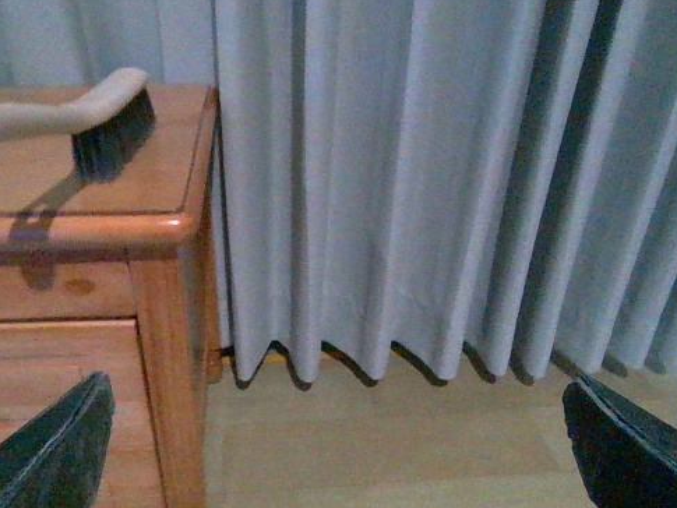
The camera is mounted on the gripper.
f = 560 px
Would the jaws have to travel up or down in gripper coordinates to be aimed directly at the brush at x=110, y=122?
Down.
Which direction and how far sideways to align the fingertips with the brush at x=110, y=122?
Left by 16.7 centimetres.
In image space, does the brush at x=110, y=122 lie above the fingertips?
Yes.
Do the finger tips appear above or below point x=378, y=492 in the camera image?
Above.
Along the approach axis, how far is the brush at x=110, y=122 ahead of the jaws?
41.2 centimetres.
